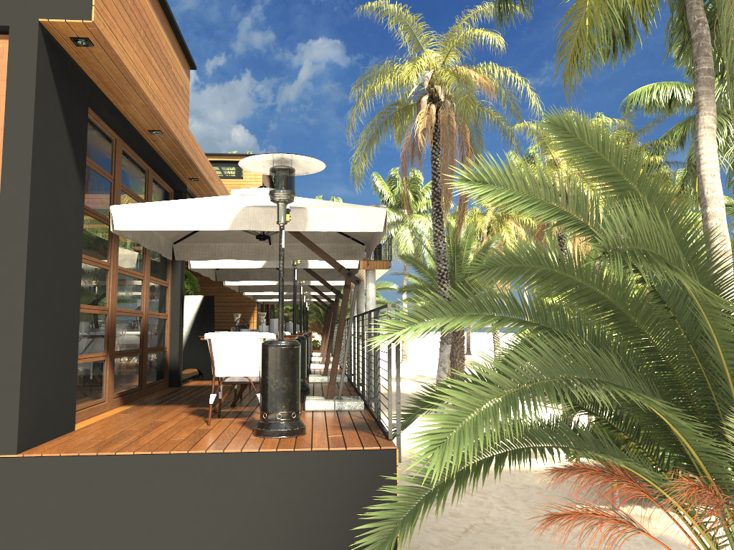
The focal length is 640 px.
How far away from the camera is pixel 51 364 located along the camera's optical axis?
4708mm

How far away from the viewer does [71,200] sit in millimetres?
5069

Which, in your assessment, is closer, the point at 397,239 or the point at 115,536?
the point at 115,536

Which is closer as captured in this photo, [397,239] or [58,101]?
[58,101]

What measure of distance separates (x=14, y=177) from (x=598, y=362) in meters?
3.96

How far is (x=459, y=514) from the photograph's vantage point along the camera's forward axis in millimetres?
9327

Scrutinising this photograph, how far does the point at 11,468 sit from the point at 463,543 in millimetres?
5453

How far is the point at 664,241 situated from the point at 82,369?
491cm

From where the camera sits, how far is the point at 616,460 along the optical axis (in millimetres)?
3699

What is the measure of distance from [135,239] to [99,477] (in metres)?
2.68

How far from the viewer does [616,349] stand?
4441 millimetres

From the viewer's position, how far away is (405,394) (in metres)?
25.2

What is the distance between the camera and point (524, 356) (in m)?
3.39

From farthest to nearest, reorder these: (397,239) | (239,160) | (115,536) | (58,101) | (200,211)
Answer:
1. (397,239)
2. (239,160)
3. (200,211)
4. (58,101)
5. (115,536)

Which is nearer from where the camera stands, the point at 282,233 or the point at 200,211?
the point at 282,233

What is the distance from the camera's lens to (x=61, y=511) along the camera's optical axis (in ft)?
13.6

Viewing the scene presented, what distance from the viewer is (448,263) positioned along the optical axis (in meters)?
21.9

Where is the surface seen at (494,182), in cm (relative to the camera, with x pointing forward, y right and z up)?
(409, 82, 52)

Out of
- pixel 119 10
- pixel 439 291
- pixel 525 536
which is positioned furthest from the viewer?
pixel 439 291

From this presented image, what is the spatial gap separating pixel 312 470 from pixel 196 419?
1919mm

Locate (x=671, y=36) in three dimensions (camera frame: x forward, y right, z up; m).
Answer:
(13.52, 6.49, 4.83)

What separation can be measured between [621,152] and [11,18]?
4.52 meters

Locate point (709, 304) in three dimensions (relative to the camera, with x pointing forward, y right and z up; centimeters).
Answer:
(336, 181, -22)
